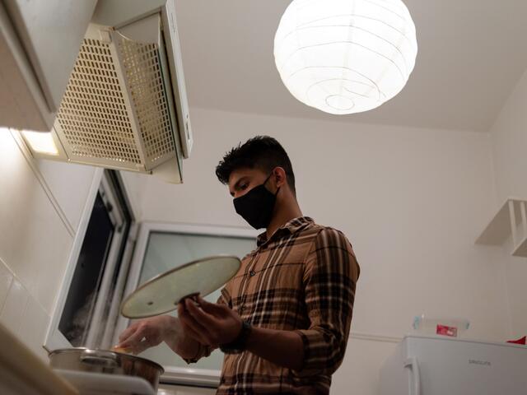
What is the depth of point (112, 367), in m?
1.269
